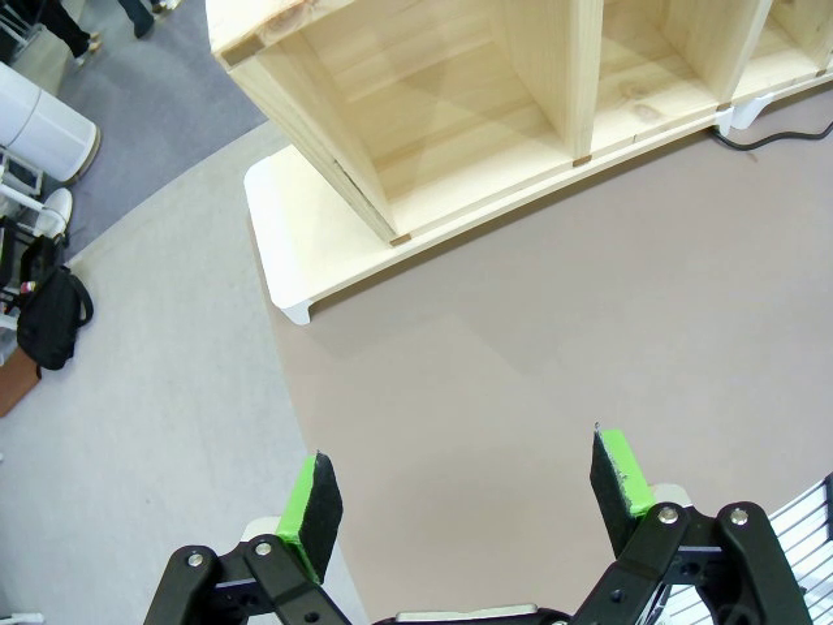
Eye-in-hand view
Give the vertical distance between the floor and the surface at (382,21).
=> 15.5 centimeters
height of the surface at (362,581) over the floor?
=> 0.0 centimeters
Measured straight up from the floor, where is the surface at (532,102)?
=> 6.3 centimeters
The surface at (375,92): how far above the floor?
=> 6.7 centimeters
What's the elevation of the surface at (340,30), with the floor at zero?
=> 16.5 centimeters
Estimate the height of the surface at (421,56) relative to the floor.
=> 8.6 centimeters
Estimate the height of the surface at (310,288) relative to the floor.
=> 5.2 centimeters
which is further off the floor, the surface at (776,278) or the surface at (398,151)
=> the surface at (398,151)
